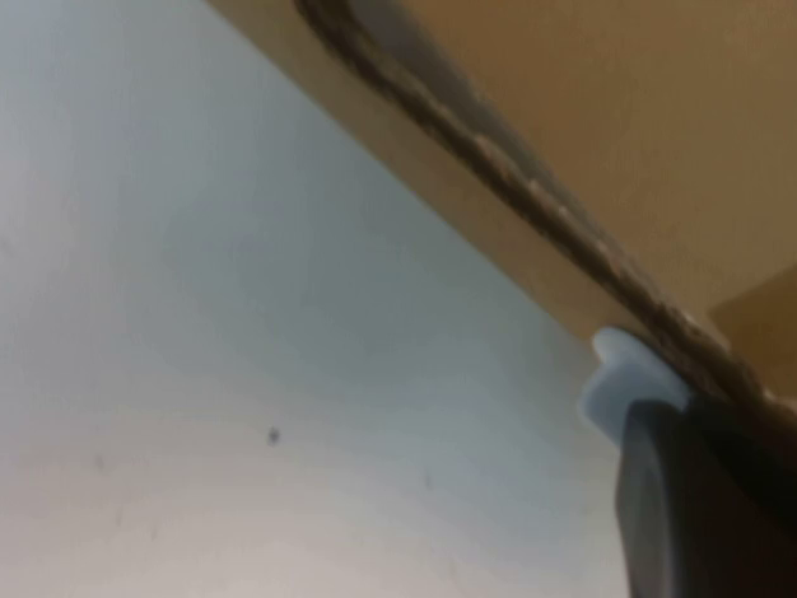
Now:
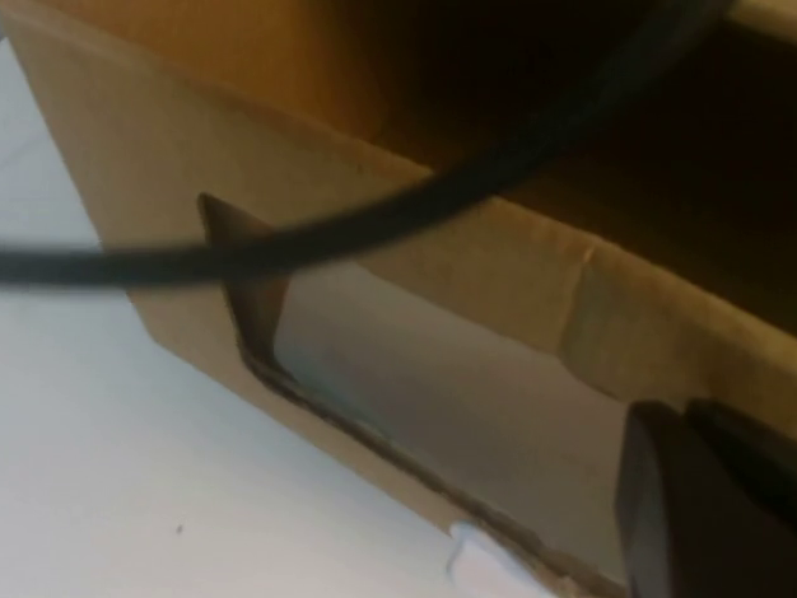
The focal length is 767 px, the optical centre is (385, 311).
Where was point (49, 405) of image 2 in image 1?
out of view
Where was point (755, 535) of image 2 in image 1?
on the gripper
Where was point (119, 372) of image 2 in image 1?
out of view
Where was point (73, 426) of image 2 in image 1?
out of view
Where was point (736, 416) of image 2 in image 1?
on the gripper
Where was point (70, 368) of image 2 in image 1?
out of view
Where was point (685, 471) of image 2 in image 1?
on the gripper
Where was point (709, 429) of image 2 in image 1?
on the gripper
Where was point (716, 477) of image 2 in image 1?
on the gripper
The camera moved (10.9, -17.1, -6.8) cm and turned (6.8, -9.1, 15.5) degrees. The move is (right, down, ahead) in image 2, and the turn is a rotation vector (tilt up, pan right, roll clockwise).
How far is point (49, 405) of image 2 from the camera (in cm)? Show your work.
Same point in image 1: out of view, so can't triangulate
Depth ≈ 45.4 cm
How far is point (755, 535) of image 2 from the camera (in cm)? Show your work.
Same point in image 1: it moves with the camera, so can't triangulate
Depth ≈ 4.8 cm
